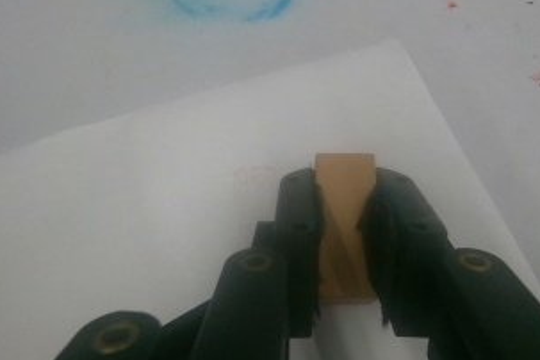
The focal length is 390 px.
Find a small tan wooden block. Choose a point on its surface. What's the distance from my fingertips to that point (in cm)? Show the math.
Where the fingertips would meet: pixel (341, 222), depth ≈ 11.2 cm
Small tan wooden block: pixel (344, 170), depth ≈ 9.9 cm
Ahead = object depth − fingertip depth = 9.9 − 11.2 = -1.3 cm
Right of the fingertips ≈ 0.0 cm
Down from the fingertips ≈ -1.4 cm
Distance = √(ahead² + right² + down²) = √((-1.3)² + 0.0² + (-1.4)²) = 1.9 cm
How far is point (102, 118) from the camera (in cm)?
12.5
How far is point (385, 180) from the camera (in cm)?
9.6
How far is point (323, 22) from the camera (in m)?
0.143
